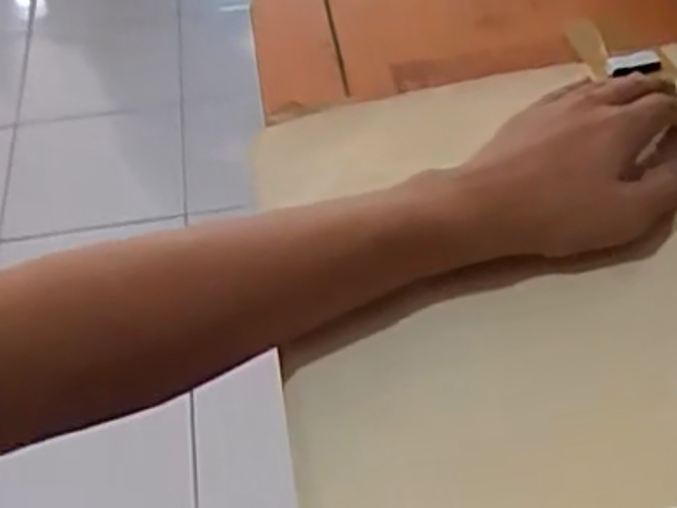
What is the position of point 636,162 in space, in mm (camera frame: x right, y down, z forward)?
(150, -46, 500)

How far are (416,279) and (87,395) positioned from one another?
157 millimetres

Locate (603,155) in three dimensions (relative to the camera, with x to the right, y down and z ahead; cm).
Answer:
(13.1, -4.9, 49.3)

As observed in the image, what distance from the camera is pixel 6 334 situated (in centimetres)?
41.8

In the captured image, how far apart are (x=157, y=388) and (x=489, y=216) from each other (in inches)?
6.78

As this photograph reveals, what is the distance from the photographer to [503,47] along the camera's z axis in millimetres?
658

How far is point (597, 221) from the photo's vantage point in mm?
495

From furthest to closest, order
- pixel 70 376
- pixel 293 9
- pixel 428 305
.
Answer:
pixel 293 9
pixel 428 305
pixel 70 376

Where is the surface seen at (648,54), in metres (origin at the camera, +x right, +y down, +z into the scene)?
(0.191, -0.123, 0.608)

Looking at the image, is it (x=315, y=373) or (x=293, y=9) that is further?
(x=293, y=9)

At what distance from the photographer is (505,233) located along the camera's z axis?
48.7cm

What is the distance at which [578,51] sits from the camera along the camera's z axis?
65.1cm

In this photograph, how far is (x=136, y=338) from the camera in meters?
0.449

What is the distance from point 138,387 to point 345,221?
0.117 m

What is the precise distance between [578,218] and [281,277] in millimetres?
150

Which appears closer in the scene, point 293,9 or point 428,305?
point 428,305

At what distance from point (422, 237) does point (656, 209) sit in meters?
0.129

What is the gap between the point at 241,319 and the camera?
46.5 cm

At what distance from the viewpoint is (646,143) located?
20.41 inches

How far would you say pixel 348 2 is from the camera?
759 millimetres

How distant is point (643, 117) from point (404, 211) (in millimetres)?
144

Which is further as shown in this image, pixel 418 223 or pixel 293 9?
pixel 293 9

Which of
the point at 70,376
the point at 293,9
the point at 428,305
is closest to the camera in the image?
the point at 70,376
